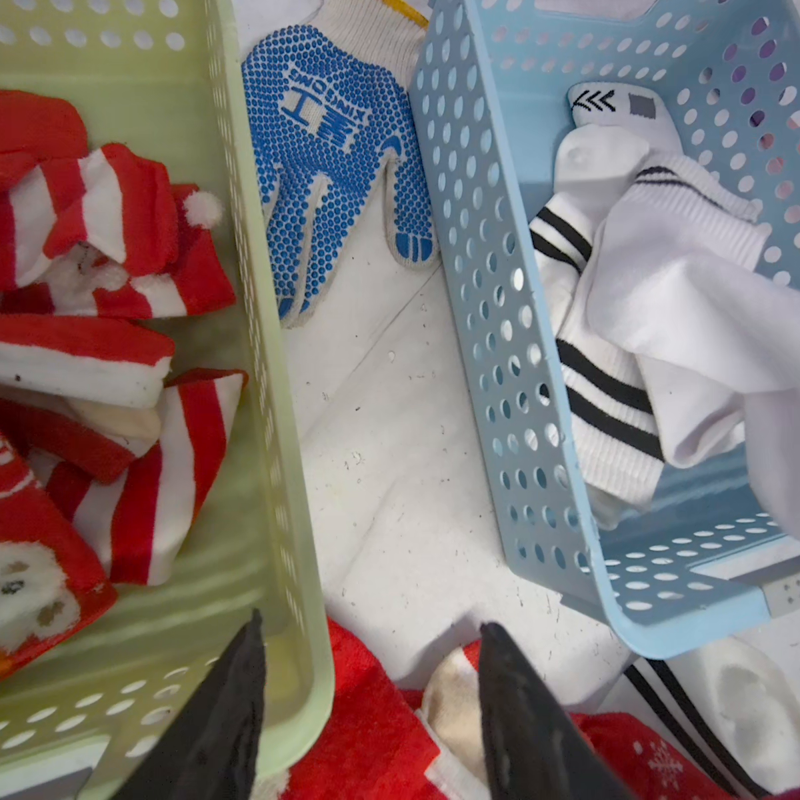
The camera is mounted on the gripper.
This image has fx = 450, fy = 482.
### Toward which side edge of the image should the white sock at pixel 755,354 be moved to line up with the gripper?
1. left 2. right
1. left

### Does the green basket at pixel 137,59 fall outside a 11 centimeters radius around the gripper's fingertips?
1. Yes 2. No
1. Yes

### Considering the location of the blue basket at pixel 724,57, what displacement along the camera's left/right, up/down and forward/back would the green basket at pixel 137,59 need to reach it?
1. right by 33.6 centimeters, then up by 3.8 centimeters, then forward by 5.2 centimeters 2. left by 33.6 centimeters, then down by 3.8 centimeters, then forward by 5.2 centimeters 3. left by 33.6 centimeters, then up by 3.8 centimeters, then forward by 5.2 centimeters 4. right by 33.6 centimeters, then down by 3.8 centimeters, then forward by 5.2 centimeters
1. right by 33.6 centimeters, then up by 3.8 centimeters, then forward by 5.2 centimeters

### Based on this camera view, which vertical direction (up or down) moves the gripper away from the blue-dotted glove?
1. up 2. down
2. down

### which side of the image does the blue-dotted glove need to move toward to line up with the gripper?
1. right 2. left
1. right

